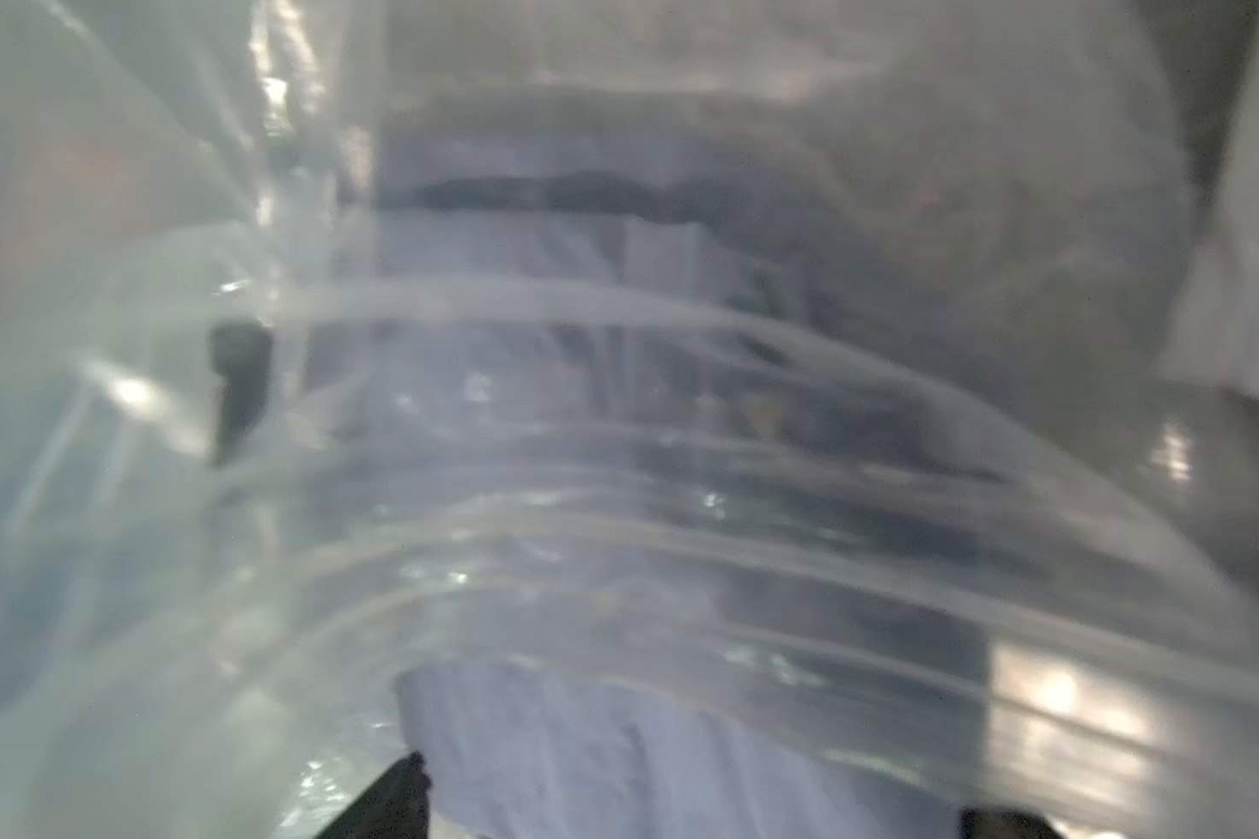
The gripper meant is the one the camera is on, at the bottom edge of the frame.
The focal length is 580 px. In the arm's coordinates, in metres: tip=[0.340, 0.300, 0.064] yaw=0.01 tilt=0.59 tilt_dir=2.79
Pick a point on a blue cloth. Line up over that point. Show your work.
Blue cloth: pixel (668, 808)
Where the gripper would land: (777, 649)
Offset right in the image ≈ -0.017 m
Offset up in the image ≈ -0.034 m
Image right, in the arm's axes = (cos(yaw), sin(yaw)) = (cos(0.01), sin(0.01)) = (1.000, 0.010)
Image up, in the arm's axes = (-sin(yaw), cos(yaw)) = (-0.010, 1.000)
Move = offset right * image right + offset up * image up = -0.017 * (1.000, 0.010) + (-0.034) * (-0.010, 1.000) = (-0.017, -0.034) m
Target = tip + move = (0.340, 0.300) + (-0.017, -0.034) = (0.323, 0.266) m
Length of the move = sqrt((-0.017)^2 + (-0.034)^2) = 0.038 m
Already lined up (within 0.02 m)? 0.038 >= 0.02, so no
